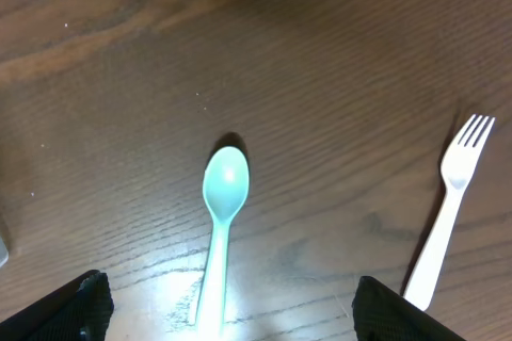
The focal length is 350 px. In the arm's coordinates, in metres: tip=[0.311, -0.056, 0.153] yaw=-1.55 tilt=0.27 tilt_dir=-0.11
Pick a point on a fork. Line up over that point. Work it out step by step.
Fork: at (461, 157)
Going straight down, the gripper lands at: (220, 189)
Offset right in the picture: about 0.175 m
Offset up in the picture: about 0.023 m
Picture right, in the arm's axes = (cos(yaw), sin(yaw)) = (cos(-1.55), sin(-1.55)) = (0.021, -1.000)
Picture up, in the arm's axes = (-sin(yaw), cos(yaw)) = (1.000, 0.021)
Move = offset right * picture right + offset up * picture up = 0.175 * (0.021, -1.000) + 0.023 * (1.000, 0.021) = (0.027, -0.175) m
New position = tip + move = (0.311, -0.056) + (0.027, -0.175) = (0.338, -0.231) m
Length of the move = sqrt(0.027^2 + (-0.175)^2) = 0.177 m
Lined up before the move (within 0.02 m)? 0.177 >= 0.02, so no
